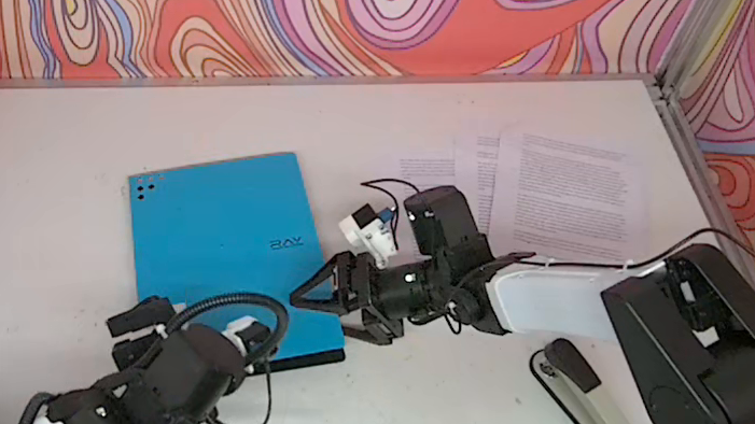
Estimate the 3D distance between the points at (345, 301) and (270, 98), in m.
0.511
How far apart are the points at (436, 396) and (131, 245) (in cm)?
42.2
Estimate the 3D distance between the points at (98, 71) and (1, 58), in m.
0.150
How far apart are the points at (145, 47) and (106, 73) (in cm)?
9.2
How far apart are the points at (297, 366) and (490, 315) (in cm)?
26.9
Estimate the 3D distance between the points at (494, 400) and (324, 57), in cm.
58.8
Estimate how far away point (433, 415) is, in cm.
90.0
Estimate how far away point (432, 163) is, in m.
1.140
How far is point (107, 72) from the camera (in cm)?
127.3
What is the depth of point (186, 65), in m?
1.260
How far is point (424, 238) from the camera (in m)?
0.819
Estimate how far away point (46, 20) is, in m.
1.190
